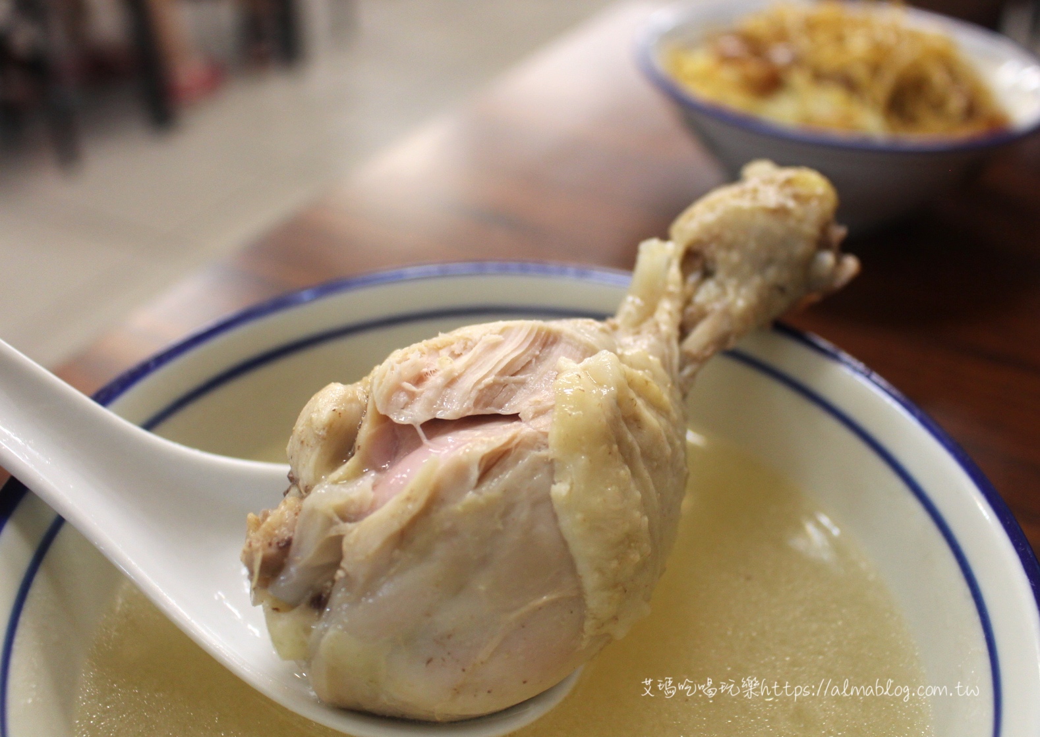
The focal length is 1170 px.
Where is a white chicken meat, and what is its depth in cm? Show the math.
Location: (521, 470)
Endpoints: (309, 665), (833, 191)
Size in the image = √((833 - 309)² + (665 - 191)²) = 707 px
Actual size ≈ 11.5 cm
Distance from the camera = focal length × actual size / size in the image = 1170 × 11.5 / 707 = 19.0 cm
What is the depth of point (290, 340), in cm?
25.3
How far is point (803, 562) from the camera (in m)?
0.239
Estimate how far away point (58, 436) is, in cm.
21.2
